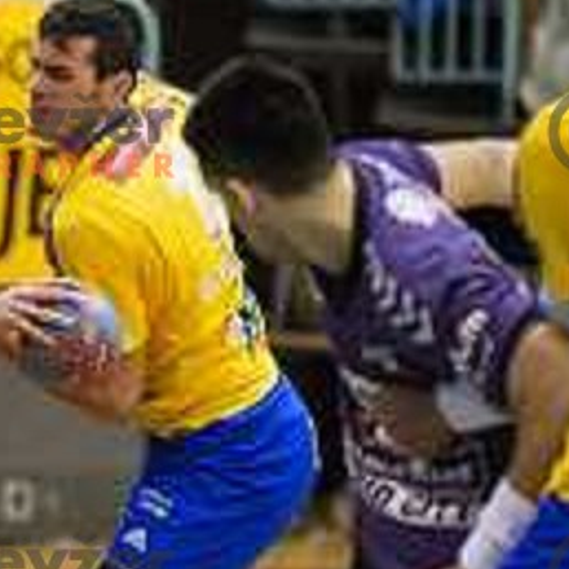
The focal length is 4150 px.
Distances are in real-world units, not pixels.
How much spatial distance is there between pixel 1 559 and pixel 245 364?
291 inches

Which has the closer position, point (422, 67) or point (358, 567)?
point (358, 567)

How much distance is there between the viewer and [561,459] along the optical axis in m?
7.31

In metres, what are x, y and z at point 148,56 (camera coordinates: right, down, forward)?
(-0.58, -0.97, 17.68)

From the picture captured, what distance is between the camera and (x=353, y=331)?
8.74 metres

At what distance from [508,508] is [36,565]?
35.1 feet

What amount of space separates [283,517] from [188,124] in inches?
80.8

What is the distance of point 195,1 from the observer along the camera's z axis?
2110 cm

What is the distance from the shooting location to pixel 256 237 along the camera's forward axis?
9139 millimetres

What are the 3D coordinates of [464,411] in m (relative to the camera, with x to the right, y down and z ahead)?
(0.39, 0.28, 9.02)

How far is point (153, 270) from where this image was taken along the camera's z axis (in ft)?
34.4

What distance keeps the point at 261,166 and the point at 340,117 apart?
1255 centimetres

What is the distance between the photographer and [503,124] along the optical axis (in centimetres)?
2083

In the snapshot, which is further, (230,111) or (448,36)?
(448,36)

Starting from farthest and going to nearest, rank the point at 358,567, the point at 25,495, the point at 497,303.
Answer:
the point at 25,495 → the point at 358,567 → the point at 497,303

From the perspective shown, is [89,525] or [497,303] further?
[89,525]

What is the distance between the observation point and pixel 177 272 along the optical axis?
1054cm

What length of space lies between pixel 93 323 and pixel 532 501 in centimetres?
286

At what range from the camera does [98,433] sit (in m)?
18.3

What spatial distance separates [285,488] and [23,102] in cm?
693

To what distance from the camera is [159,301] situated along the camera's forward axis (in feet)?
34.6

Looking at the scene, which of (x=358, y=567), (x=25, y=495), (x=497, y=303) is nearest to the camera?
(x=497, y=303)

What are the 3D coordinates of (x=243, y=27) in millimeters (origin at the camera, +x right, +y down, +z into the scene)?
(-206, -1294, 20950)
